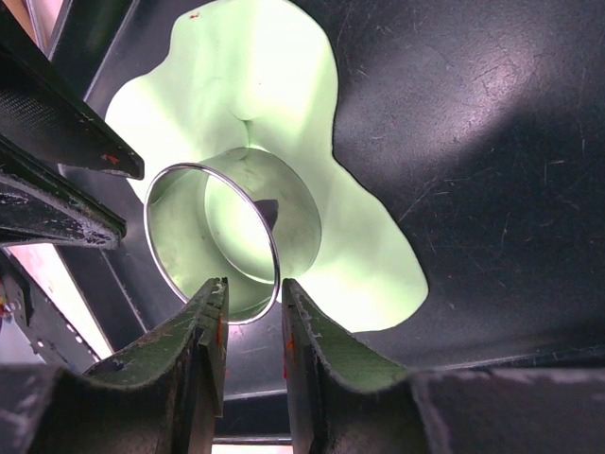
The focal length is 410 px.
How far does the spot at pixel <149, 158> sit from the spot at pixel <373, 152> (inches)? Somewhere around 5.2 in.
Where along the depth axis is the spot at pixel <252, 140>, counting from the camera (inches)? That's 6.9 in.
Range to the spot at pixel <149, 158> (inches)? Depth: 8.8 in.
Compute the depth difference, the spot at pixel <35, 131> minus the spot at pixel <604, 205>. Report lengths in inches. That's about 1.3 in.
The spot at pixel <157, 335> from the spot at pixel <252, 140>, distance (inches)? Straight line: 4.2 in.
What's the z-distance of the spot at pixel <318, 400> from the camera (inches)? Depth: 2.4 in.
How far away does the spot at pixel <157, 335> sit from the point where this was shot (inches)? About 3.5 in from the camera.
depth from camera for the spot at pixel <373, 152>
Report lengths in inches. The spot at pixel <373, 152> sits about 5.9 in away.
